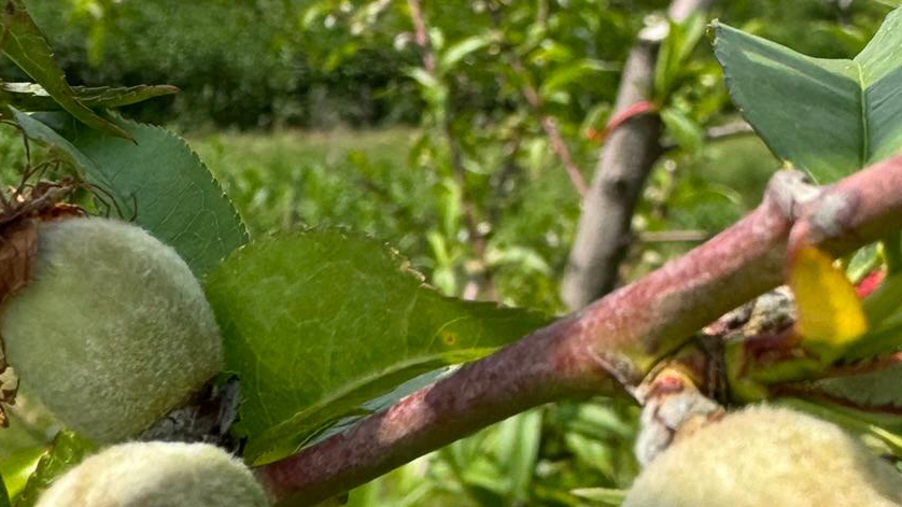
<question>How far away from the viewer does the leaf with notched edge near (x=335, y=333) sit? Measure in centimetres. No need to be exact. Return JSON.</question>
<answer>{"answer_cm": 14}</answer>
